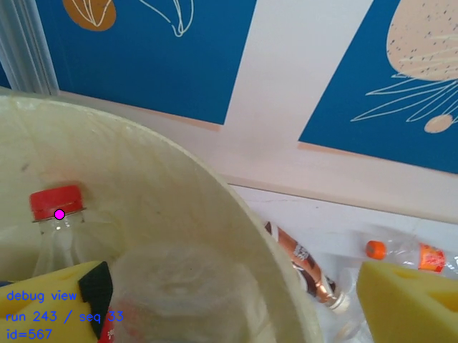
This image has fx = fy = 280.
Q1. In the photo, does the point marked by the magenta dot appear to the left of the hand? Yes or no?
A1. Yes

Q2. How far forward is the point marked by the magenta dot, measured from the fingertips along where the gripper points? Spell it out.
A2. Nine centimetres

